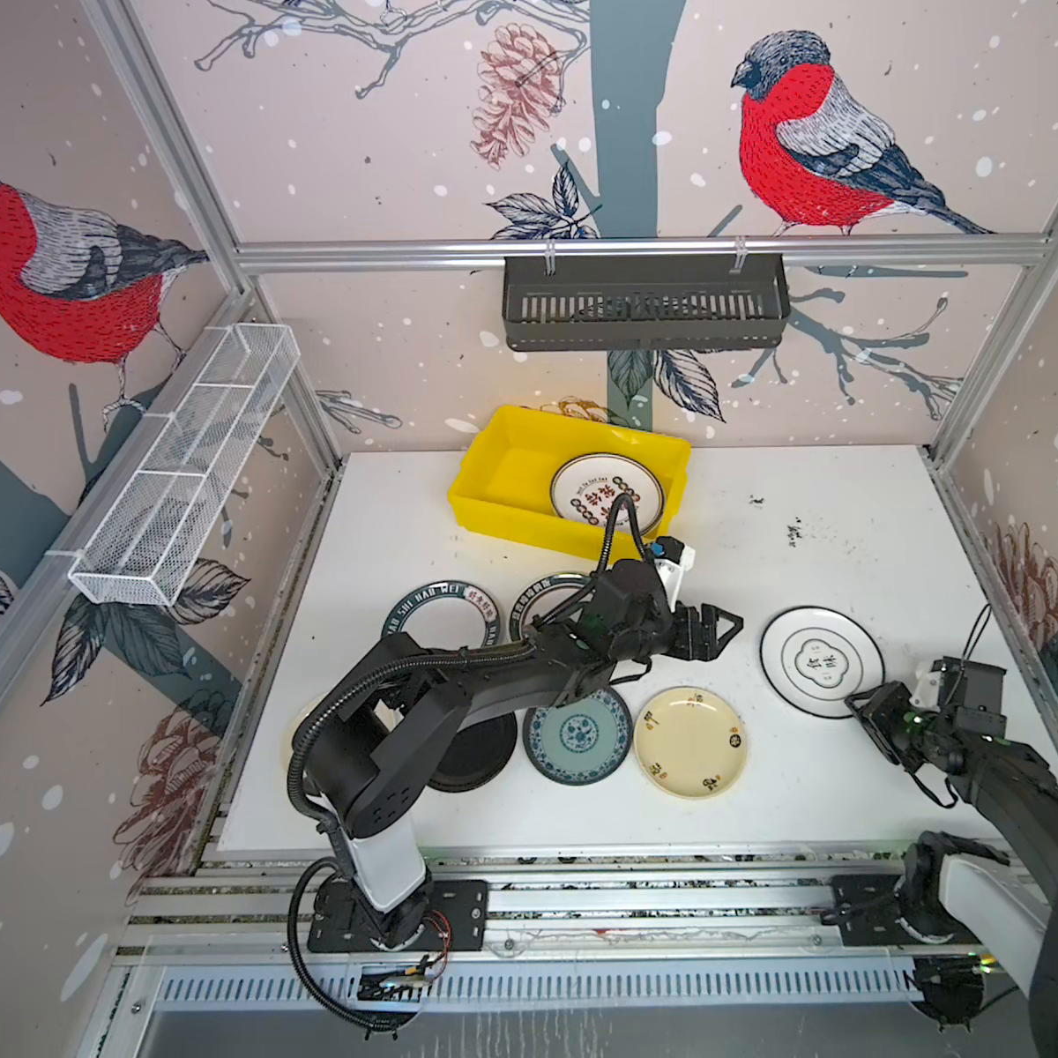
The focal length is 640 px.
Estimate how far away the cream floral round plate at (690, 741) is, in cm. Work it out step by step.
True size ≈ 14.3 cm
Endpoints: (651, 702), (729, 780)
Apparent size = √((729 − 651)² + (780 − 702)²) = 110 px
Distance = focal length × true size / apparent size = 640 × 14.3 / 110 = 83.2 cm
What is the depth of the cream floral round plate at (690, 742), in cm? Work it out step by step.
True size ≈ 15.8 cm
Endpoints: (650, 782), (731, 701)
Apparent size = √((731 − 650)² + (782 − 701)²) = 115 px
Distance = focal length × true size / apparent size = 640 × 15.8 / 115 = 87.9 cm
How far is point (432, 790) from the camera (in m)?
0.83
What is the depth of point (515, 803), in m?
0.85
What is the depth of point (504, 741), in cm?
87.1
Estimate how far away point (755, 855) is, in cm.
81.0
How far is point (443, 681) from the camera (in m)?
0.51
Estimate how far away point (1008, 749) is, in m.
0.63
